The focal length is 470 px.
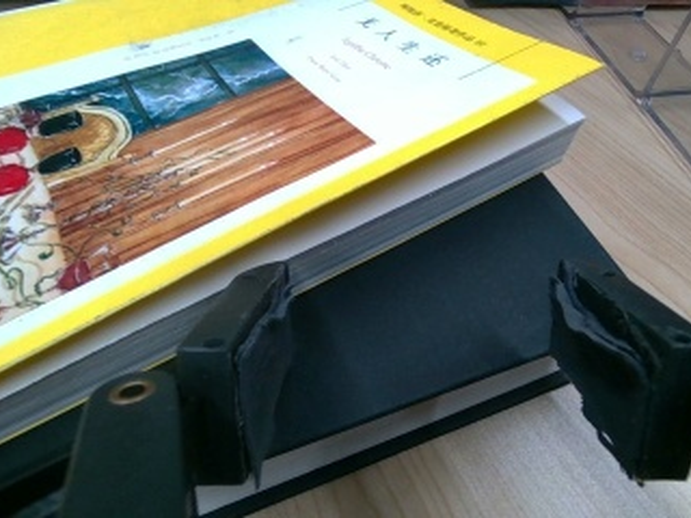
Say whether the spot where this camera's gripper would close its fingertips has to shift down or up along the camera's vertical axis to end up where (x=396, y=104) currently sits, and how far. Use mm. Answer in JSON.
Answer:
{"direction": "up", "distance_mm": 47}

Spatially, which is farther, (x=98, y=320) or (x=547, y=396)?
(x=547, y=396)

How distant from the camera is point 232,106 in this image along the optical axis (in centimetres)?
13.2

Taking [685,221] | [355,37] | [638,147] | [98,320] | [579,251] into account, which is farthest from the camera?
[638,147]

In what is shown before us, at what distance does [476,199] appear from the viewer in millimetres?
134

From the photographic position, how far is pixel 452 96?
0.122 metres

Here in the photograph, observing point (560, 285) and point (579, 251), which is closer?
point (560, 285)

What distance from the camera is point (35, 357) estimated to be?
9.0 centimetres

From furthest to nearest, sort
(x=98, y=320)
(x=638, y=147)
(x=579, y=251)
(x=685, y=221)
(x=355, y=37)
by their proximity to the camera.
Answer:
1. (x=638, y=147)
2. (x=685, y=221)
3. (x=355, y=37)
4. (x=579, y=251)
5. (x=98, y=320)

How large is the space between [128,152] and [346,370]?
0.255ft

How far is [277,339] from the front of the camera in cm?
8.0

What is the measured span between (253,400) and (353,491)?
7.3 cm

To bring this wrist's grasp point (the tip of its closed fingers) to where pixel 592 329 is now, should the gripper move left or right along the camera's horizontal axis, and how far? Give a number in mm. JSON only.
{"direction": "right", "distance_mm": 26}

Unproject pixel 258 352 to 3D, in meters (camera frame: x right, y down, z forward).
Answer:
(-0.013, 0.014, 0.072)

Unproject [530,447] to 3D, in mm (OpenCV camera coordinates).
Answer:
(54, 55, 133)

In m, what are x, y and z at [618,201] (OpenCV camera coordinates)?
(0.114, -0.024, 0.187)

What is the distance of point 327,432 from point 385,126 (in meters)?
0.074

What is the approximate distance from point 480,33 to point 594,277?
9.4 centimetres

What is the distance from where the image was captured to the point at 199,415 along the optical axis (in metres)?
0.067

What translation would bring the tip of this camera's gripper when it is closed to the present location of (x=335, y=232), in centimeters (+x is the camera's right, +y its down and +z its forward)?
(-2.0, -1.3, 0.1)

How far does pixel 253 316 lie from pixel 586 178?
175 mm

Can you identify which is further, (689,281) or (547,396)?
(689,281)

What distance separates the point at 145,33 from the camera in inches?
6.36

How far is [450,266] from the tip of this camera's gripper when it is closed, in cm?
1.8

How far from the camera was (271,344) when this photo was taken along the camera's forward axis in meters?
0.078

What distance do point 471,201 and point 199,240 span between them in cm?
7.6

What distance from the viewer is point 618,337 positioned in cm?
7.4
